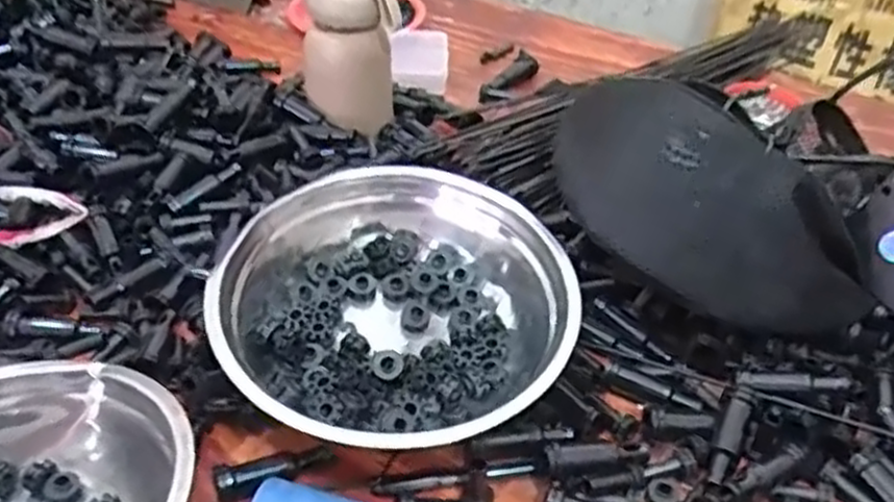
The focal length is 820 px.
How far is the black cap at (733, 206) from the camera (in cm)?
55.3
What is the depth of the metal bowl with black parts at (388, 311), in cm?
51.8
